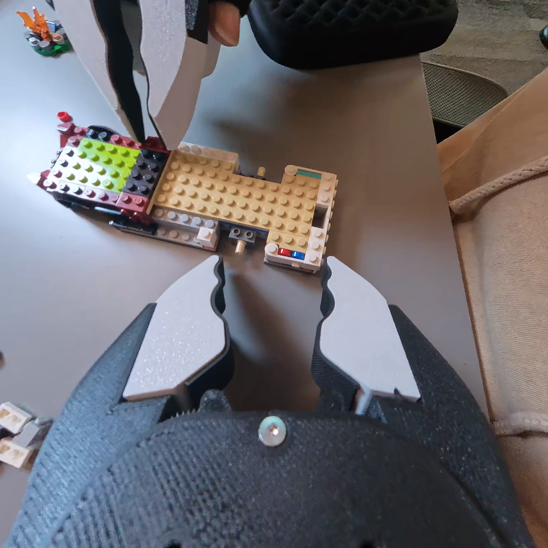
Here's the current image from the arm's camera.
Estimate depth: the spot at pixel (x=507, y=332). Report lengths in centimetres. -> Somewhere near 12.1cm.
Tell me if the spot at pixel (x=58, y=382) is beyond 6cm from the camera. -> yep
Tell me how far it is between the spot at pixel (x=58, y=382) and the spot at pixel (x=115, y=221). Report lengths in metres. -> 0.099m or so.
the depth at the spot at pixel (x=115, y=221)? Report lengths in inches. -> 5.8in.
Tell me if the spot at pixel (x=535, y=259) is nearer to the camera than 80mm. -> nope
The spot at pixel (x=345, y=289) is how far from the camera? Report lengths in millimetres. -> 100mm.
